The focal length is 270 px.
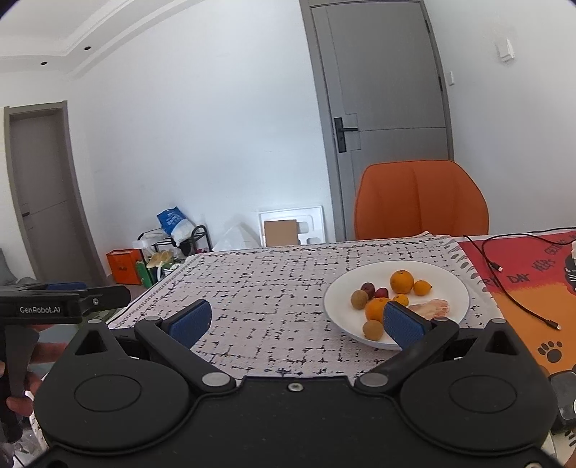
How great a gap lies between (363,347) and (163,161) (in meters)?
2.167

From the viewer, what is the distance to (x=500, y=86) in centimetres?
77.1

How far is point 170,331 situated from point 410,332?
0.094 m

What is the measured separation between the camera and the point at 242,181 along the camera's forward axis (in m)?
1.912

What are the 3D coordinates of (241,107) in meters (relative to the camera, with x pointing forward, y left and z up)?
(1.720, 0.388, 0.920)

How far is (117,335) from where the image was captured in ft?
0.243

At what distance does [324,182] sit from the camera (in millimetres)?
1797

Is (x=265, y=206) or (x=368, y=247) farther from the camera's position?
(x=265, y=206)

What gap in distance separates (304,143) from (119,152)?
5.556 feet

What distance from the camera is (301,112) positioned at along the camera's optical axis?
1.666 metres

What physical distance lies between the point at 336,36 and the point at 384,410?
1968mm

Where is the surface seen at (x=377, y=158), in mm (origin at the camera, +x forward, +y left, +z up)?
(1669, -538, 522)

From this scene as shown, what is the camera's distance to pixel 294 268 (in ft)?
1.793

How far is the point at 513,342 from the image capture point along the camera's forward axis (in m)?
0.060

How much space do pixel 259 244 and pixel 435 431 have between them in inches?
77.90

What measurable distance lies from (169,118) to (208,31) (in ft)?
2.535

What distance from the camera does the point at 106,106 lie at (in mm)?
1848

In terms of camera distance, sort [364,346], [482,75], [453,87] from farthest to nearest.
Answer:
[453,87]
[482,75]
[364,346]

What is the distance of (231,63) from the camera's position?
1604mm

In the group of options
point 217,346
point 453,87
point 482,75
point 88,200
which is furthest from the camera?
point 88,200

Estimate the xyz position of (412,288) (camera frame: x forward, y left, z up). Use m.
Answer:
(0.384, -0.179, -0.078)

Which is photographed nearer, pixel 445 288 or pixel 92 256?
pixel 445 288

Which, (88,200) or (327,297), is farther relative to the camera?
(88,200)
